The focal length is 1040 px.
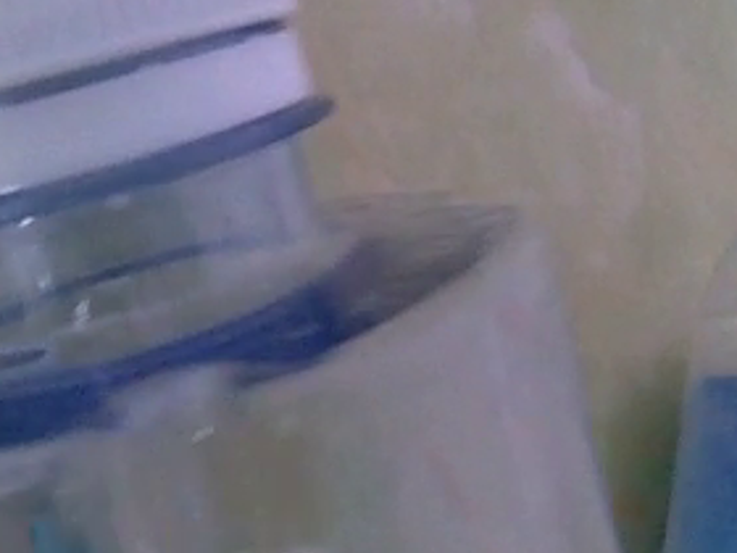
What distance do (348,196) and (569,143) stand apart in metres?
0.03

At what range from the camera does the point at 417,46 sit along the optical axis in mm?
112

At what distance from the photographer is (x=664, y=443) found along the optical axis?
0.14m

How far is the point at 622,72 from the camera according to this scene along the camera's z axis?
0.13 metres

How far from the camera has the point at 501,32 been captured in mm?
118

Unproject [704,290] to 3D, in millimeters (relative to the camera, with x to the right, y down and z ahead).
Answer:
(43, 2, 138)

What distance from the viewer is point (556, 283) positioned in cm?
12.4

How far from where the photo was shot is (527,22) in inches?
4.72

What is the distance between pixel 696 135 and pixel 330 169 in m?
0.05

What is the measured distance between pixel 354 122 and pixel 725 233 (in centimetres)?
5.7

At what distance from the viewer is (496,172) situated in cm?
11.9

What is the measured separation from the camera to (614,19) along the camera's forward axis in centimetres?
12.7

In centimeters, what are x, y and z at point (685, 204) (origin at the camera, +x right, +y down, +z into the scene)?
(3.9, -0.9, 13.5)
